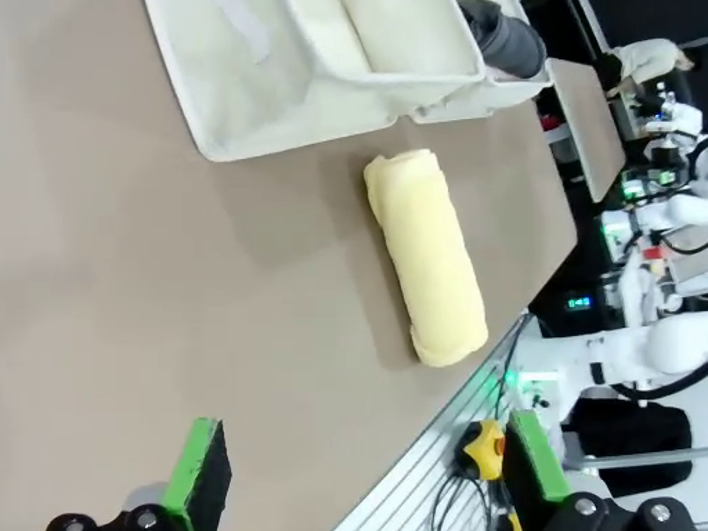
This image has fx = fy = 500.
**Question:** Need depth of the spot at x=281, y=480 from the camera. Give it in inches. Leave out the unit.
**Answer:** 13.9

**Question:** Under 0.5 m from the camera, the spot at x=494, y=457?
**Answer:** no

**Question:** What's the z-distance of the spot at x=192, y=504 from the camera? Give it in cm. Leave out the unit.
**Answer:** 10.3

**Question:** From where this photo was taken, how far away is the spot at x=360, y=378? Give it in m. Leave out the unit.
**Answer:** 0.442

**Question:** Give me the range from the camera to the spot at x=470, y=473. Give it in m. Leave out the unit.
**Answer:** 0.776

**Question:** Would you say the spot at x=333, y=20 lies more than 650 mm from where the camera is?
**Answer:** no

